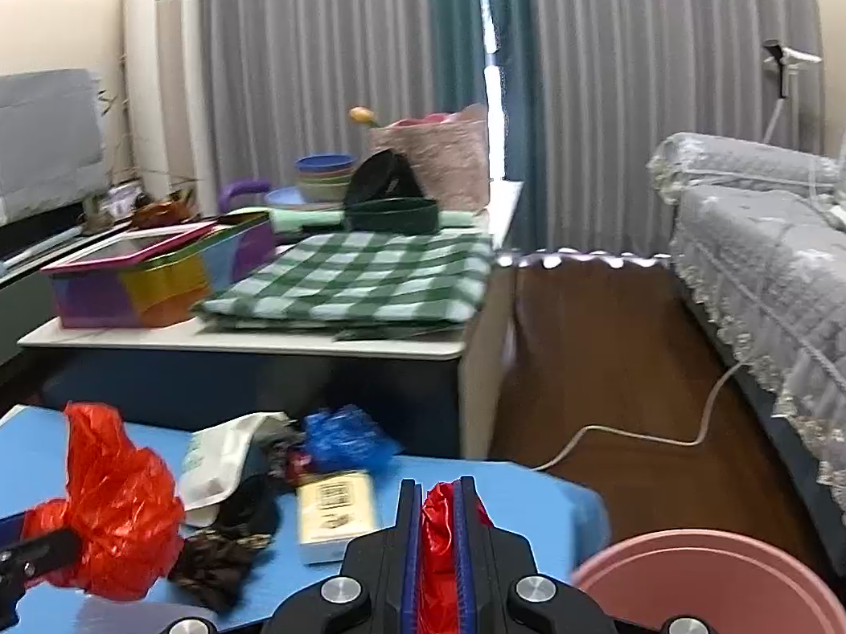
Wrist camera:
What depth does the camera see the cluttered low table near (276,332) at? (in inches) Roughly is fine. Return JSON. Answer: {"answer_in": 17}
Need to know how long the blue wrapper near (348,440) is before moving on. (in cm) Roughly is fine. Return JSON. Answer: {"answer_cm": 7}
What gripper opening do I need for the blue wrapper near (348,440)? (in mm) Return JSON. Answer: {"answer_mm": 51}
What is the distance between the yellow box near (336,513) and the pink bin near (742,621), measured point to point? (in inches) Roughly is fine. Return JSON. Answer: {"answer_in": 14}
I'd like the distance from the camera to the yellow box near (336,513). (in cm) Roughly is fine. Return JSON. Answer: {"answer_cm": 33}
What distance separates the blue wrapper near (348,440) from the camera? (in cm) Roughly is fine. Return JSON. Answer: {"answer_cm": 36}
